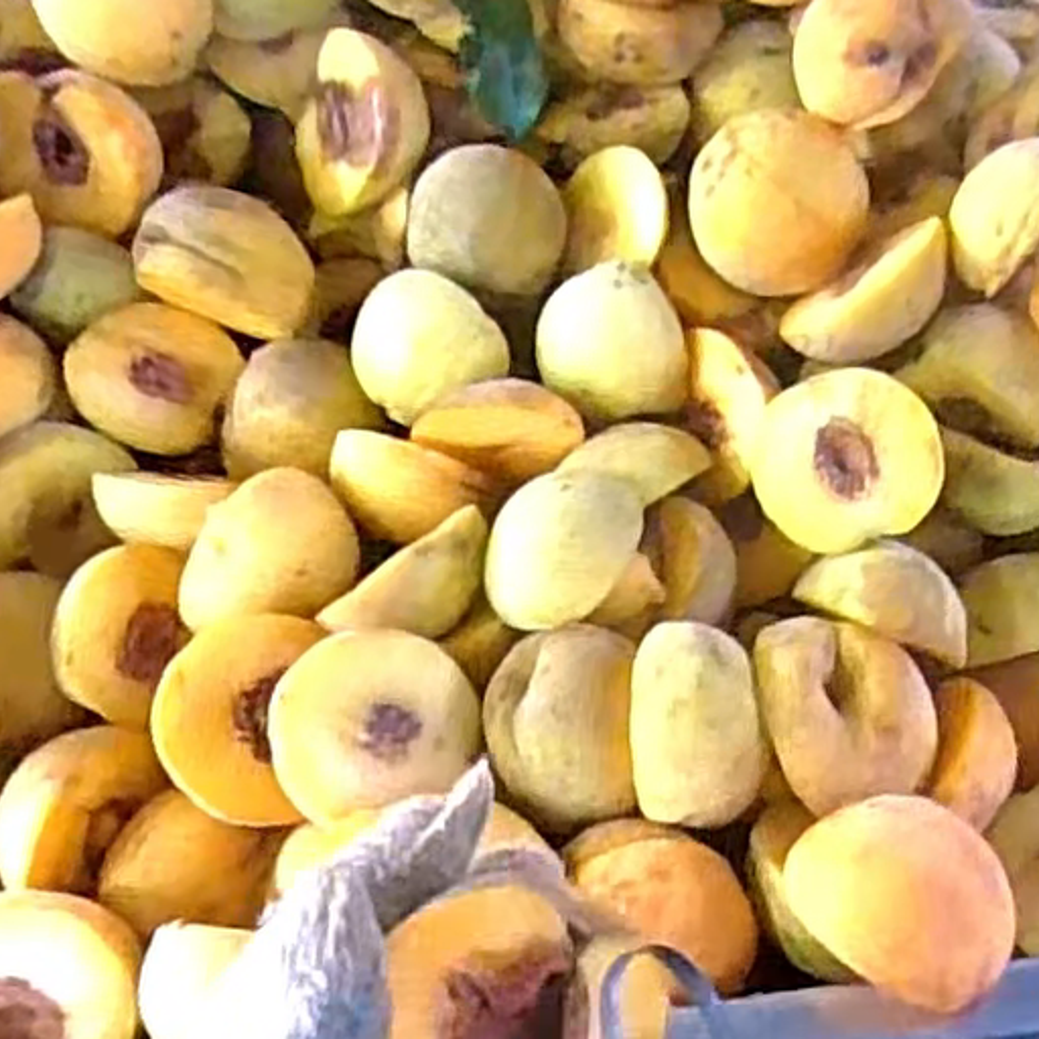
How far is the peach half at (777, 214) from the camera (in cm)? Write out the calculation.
Edges: (777, 109), (777, 297)
Physical span ≈ 7.0 cm
Apparent span = 297 - 109 = 188 px
Focal length ≈ 1260 px
Distance = focal length * physical span / apparent span = 1260 * 7.0 / 188 = 46.9 cm
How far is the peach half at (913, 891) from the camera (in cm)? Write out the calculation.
Edges: (818, 819), (998, 981)
Physical span ≈ 7.0 cm
Apparent span = sqrt((998 - 818)^2 + (981 - 819)^2) = 242 px
Distance = focal length * physical span / apparent span = 1260 * 7.0 / 242 = 36.4 cm
